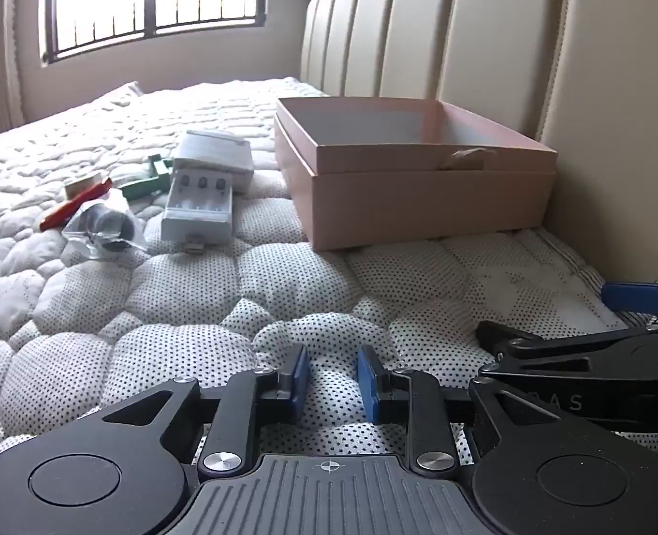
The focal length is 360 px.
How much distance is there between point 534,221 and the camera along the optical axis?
26.2 centimetres

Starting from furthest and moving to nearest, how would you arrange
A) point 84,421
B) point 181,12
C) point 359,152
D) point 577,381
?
point 181,12 → point 359,152 → point 577,381 → point 84,421

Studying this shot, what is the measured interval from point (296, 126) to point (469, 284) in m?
0.158

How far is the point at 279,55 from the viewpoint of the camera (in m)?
1.796

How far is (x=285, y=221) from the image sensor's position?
0.850 ft

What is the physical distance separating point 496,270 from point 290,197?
0.562 ft

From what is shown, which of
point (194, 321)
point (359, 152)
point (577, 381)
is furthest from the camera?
point (359, 152)

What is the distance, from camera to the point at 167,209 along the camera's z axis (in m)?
0.221

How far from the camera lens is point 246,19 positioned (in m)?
1.673

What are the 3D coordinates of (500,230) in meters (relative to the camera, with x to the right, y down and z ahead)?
(0.133, -0.029, 0.258)

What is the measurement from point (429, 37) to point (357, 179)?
1.137 ft

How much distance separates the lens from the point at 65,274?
195 mm

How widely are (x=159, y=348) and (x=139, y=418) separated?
84mm

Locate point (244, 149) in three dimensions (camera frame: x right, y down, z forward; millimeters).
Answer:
(-76, -107, 310)

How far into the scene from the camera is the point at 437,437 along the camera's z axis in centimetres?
6.9

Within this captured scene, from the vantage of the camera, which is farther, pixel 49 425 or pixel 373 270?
pixel 373 270

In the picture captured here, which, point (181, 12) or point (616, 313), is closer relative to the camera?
point (616, 313)

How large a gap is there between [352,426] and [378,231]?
0.444ft

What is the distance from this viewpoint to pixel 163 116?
632 mm

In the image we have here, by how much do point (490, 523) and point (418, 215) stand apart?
20.4 centimetres

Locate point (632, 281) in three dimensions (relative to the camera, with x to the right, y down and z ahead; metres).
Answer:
(0.217, 0.010, 0.191)

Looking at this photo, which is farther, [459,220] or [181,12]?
[181,12]

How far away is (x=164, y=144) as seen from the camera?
1.455 feet
